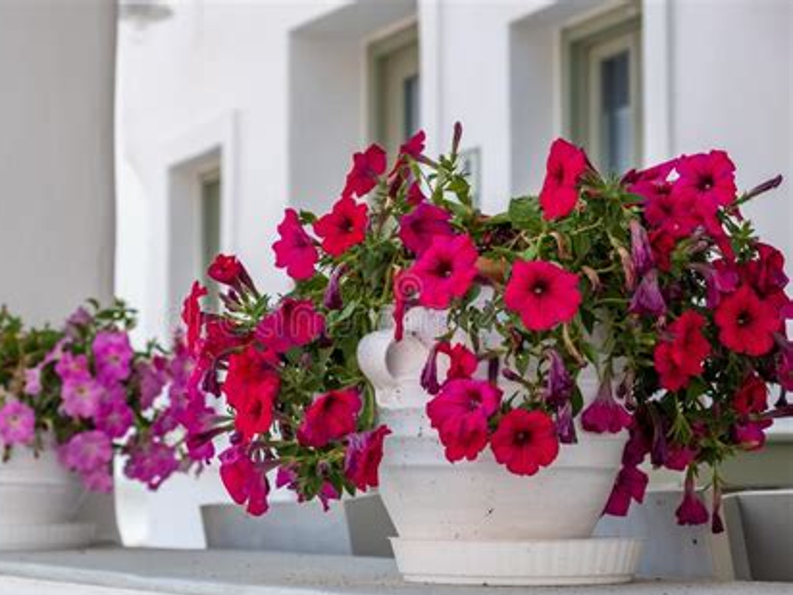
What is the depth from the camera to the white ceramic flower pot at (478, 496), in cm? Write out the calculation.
Opposite edges: (382, 446), (624, 446)
True span across the line of sight ~ 24.5 cm
Apparent span = 624 - 382 = 242 px
Focal length ~ 2660 px
Distance from the camera = focal length * true span / apparent span = 2660 * 24.5 / 242 = 269.3 cm
